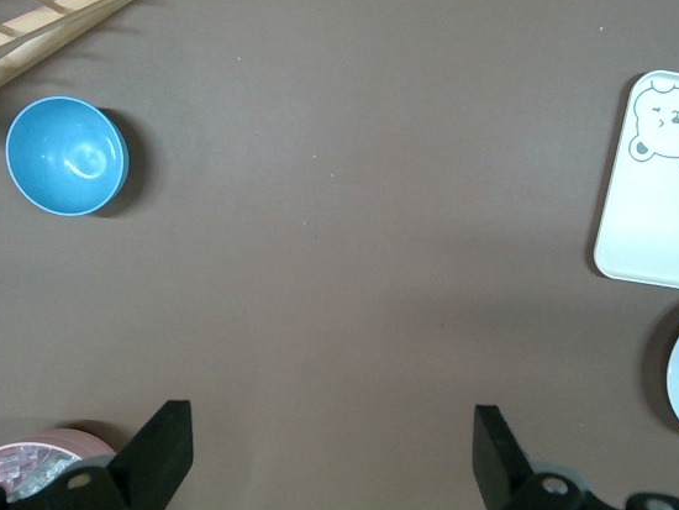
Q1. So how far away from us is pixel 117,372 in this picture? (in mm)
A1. 656 mm.

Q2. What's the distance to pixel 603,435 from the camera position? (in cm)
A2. 65.2 cm.

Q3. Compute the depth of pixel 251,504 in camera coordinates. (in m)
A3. 0.683 m.

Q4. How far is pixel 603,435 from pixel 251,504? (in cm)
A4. 50.6 cm.

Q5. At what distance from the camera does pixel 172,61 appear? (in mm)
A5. 589 mm.

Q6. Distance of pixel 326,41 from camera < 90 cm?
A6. Yes.

